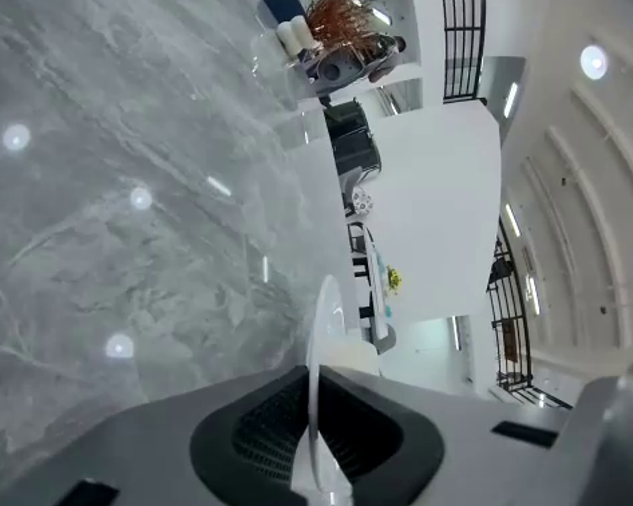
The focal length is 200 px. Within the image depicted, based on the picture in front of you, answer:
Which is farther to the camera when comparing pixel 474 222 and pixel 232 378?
pixel 474 222

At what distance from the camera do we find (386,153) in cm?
341.0

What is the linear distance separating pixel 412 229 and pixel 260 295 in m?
3.222

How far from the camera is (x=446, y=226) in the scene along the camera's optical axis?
9.221 feet

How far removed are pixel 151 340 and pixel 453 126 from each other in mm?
4786

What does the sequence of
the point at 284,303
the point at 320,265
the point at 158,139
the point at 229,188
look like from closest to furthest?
the point at 158,139 < the point at 229,188 < the point at 284,303 < the point at 320,265

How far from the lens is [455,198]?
2.847m

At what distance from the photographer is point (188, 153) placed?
4.35 inches

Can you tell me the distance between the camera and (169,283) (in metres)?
0.086

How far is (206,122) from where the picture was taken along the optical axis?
13.0 centimetres

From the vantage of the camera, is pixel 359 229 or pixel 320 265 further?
pixel 359 229

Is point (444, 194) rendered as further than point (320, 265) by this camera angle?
Yes

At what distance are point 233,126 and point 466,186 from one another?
379.2 centimetres

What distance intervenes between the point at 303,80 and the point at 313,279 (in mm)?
637

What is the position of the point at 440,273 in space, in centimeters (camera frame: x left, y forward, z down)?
(-182.9, 271.4, 28.5)

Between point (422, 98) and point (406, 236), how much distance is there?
301.1 centimetres

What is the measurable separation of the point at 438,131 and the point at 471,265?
2538 mm

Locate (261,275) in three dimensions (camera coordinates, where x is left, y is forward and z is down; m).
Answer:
(0.045, 0.162, 0.018)

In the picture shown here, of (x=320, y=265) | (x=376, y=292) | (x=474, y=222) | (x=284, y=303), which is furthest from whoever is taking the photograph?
(x=474, y=222)

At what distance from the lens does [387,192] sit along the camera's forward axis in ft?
10.555

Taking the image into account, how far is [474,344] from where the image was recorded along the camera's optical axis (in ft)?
10.893

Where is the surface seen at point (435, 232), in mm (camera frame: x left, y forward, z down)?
(-1809, 2848, -332)

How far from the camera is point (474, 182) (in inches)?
110.16
